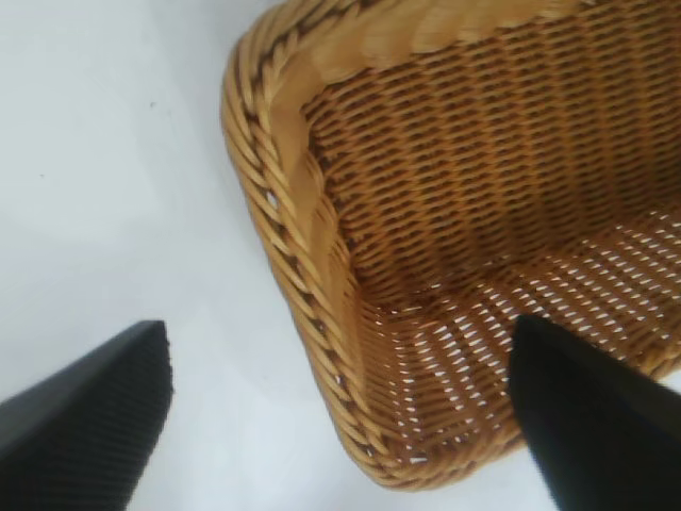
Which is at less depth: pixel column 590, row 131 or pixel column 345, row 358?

pixel column 345, row 358

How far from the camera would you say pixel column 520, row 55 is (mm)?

263

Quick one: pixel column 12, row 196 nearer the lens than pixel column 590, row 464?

No

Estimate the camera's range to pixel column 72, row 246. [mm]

243

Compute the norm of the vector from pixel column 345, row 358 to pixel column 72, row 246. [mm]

135

